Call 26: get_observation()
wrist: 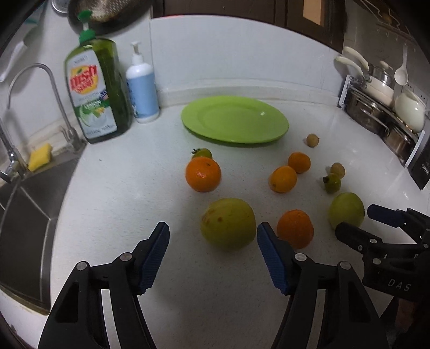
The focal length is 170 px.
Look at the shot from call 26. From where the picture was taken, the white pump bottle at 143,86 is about 0.267 m away.
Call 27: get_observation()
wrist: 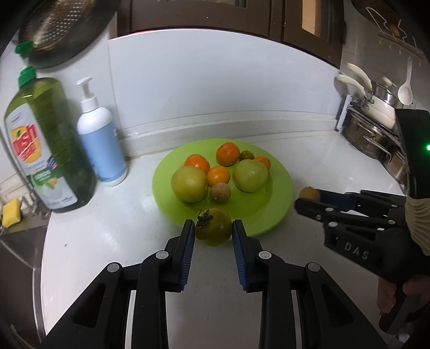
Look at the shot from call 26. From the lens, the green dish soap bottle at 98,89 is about 0.210 m away.
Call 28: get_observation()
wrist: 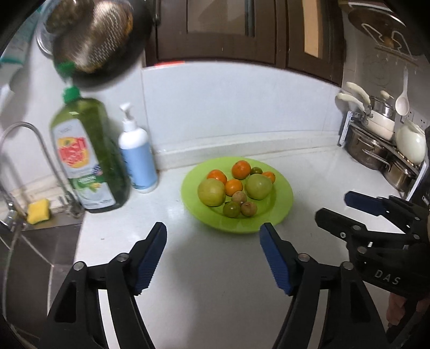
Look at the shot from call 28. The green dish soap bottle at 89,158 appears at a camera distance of 0.213 m.
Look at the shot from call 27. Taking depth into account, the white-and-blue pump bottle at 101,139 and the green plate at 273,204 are 0.267 m apart.
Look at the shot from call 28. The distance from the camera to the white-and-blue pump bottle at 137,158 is 0.280 m.
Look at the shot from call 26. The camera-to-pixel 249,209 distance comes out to 0.139 m.
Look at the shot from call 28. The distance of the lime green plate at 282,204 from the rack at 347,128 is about 0.536 m.
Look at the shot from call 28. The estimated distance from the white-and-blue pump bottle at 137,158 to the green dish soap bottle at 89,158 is 0.092 m.
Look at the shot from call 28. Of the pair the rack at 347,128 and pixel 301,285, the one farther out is the rack at 347,128.
